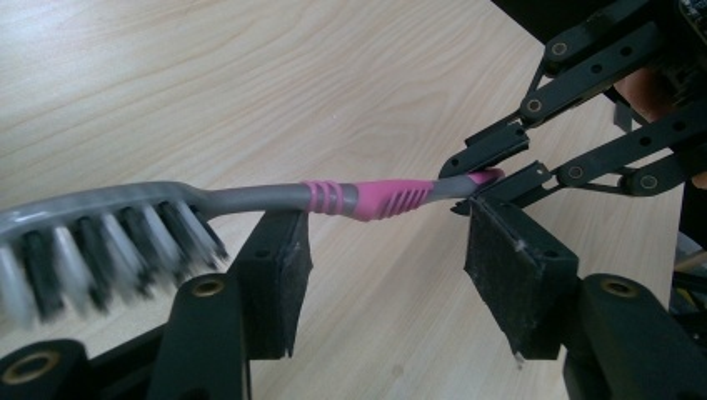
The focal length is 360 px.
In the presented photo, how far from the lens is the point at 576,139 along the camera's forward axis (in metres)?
0.351

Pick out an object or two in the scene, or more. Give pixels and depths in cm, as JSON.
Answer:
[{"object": "toothbrush", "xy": [334, 199], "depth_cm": 8.9}]

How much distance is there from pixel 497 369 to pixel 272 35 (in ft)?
0.875

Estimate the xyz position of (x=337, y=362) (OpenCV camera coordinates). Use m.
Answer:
(-0.008, 0.079, 0.177)

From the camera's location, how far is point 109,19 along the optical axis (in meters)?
0.224

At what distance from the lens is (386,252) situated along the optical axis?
0.215m

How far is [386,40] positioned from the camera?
31.1cm

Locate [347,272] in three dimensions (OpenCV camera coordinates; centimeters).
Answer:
(-0.3, 4.0, 20.1)

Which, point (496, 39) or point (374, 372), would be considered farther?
point (496, 39)

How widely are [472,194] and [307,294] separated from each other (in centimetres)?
9.7

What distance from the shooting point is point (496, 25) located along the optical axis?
1.287ft

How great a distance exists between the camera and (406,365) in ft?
0.614

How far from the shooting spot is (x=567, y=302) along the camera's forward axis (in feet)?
0.233

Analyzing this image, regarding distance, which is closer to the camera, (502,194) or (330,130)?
(502,194)

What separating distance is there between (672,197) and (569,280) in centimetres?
40.5

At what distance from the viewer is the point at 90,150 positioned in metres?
0.183

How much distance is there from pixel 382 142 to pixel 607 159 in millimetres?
144

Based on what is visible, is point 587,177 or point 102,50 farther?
point 102,50
